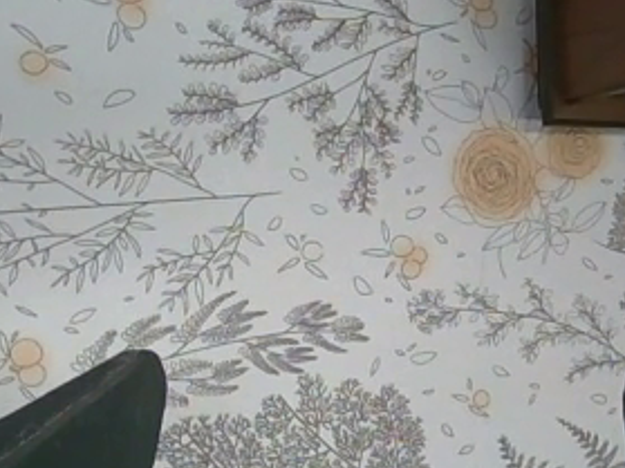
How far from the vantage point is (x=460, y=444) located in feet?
1.156

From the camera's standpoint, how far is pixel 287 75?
0.333 m

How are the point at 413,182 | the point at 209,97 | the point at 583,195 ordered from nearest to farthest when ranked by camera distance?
the point at 209,97 → the point at 413,182 → the point at 583,195

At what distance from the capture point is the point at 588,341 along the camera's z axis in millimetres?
372

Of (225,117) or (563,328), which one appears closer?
(225,117)

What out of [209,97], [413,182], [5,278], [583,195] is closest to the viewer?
[5,278]

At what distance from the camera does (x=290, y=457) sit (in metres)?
0.331

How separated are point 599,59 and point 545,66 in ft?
0.106

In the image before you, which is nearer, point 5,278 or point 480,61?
point 5,278

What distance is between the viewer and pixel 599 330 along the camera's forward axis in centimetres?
37.3

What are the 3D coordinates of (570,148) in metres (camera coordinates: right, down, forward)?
(0.111, -0.037, 0.371)

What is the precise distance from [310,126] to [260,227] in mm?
43

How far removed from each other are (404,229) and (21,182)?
14.1 cm

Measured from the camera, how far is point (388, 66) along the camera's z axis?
34.6 centimetres

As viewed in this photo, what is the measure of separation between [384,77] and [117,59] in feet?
0.329

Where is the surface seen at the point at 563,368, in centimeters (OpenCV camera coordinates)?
(10.8, 5.8, 36.8)

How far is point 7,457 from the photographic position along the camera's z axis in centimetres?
9.9

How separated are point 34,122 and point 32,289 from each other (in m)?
0.057

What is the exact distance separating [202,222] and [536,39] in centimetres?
16.0

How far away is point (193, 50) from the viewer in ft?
1.060

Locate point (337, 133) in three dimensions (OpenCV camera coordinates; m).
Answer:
(0.010, -0.038, 0.339)

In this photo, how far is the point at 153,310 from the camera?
0.317 metres

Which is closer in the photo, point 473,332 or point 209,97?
point 209,97
